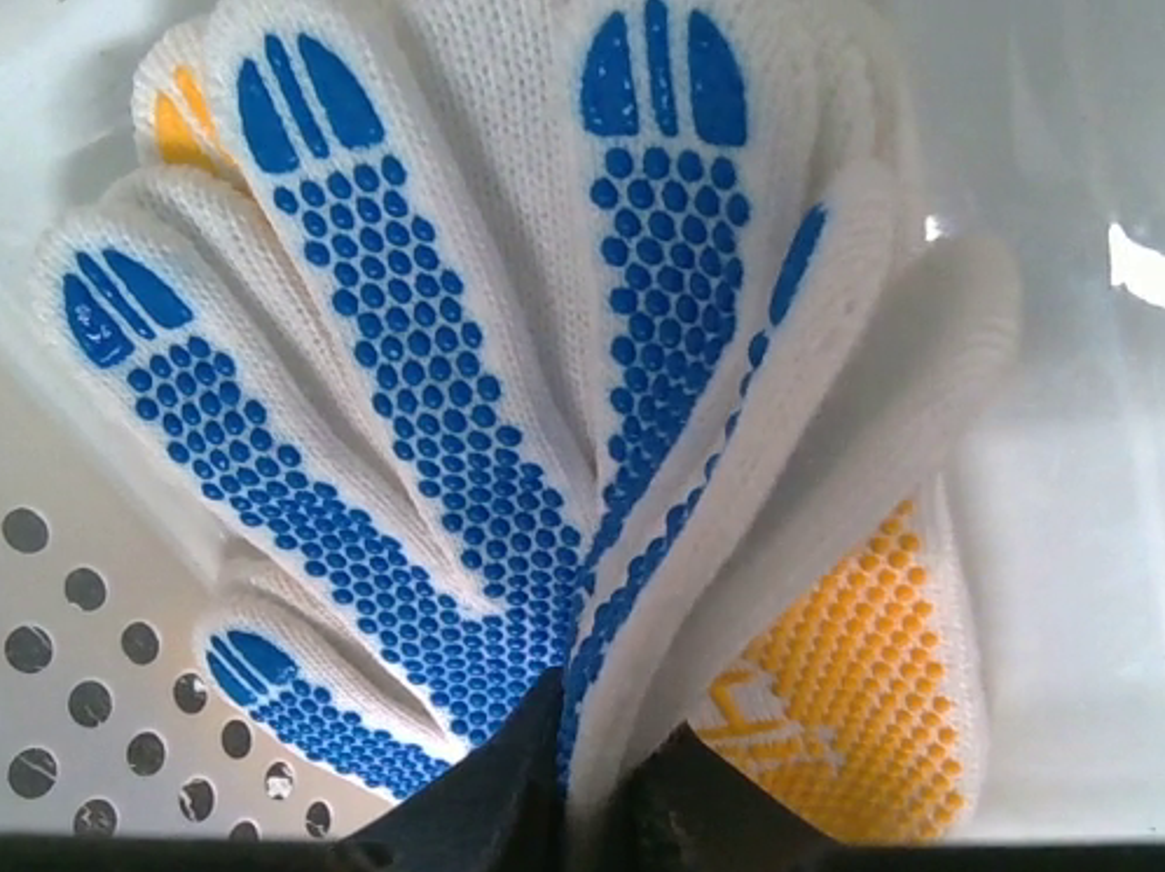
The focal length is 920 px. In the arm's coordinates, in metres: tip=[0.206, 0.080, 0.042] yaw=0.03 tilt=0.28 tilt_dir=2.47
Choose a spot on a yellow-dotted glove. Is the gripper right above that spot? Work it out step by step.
Yellow-dotted glove: pixel (859, 700)
Going straight down, the gripper lands at: (635, 572)
Error right in the picture ≈ 0.043 m
Error up in the picture ≈ -0.005 m
Picture right, in the arm's axes = (cos(yaw), sin(yaw)) = (cos(0.03), sin(0.03)) = (1.000, 0.030)
Picture up, in the arm's axes = (-sin(yaw), cos(yaw)) = (-0.030, 1.000)
Move = error right · picture right + error up · picture up = 0.043 · (1.000, 0.030) + (-0.005) · (-0.030, 1.000) = (0.043, -0.004) m
New position = tip + move = (0.206, 0.080) + (0.043, -0.004) = (0.249, 0.076) m
Length of the move = √(0.043² + (-0.004)²) = 0.043 m
Lined up (within 0.02 m)? 0.043 ≥ 0.02, so no
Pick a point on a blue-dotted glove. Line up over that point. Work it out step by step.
Blue-dotted glove: pixel (450, 464)
Going straight down, the gripper lands at: (635, 572)
Error right in the picture ≈ -0.022 m
Error up in the picture ≈ 0.038 m
Picture right, in the arm's axes = (cos(yaw), sin(yaw)) = (cos(0.03), sin(0.03)) = (1.000, 0.030)
Picture up, in the arm's axes = (-sin(yaw), cos(yaw)) = (-0.030, 1.000)
Move = error right · picture right + error up · picture up = -0.022 · (1.000, 0.030) + 0.038 · (-0.030, 1.000) = (-0.023, 0.037) m
New position = tip + move = (0.206, 0.080) + (-0.023, 0.037) = (0.183, 0.117) m
Length of the move = √((-0.023)² + 0.037²) = 0.044 m
Lined up to begin with (within 0.02 m)? 0.044 ≥ 0.02, so no
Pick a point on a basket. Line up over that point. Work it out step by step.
Basket: pixel (5, 674)
Going straight down, the gripper lands at: (635, 572)
Error right in the picture ≈ -0.102 m
Error up in the picture ≈ -0.005 m
Picture right, in the arm's axes = (cos(yaw), sin(yaw)) = (cos(0.03), sin(0.03)) = (1.000, 0.030)
Picture up, in the arm's axes = (-sin(yaw), cos(yaw)) = (-0.030, 1.000)
Move = error right · picture right + error up · picture up = -0.102 · (1.000, 0.030) + (-0.005) · (-0.030, 1.000) = (-0.102, -0.008) m
New position = tip + move = (0.206, 0.080) + (-0.102, -0.008) = (0.104, 0.072) m
Length of the move = √((-0.102)² + (-0.008)²) = 0.102 m
Lined up to begin with (within 0.02 m)? 0.102 ≥ 0.02, so no
